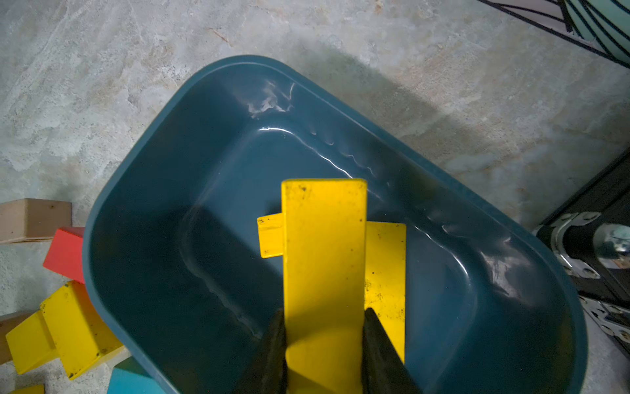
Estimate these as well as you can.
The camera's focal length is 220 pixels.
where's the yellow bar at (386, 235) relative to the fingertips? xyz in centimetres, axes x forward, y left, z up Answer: (6.4, -4.8, 2.4)
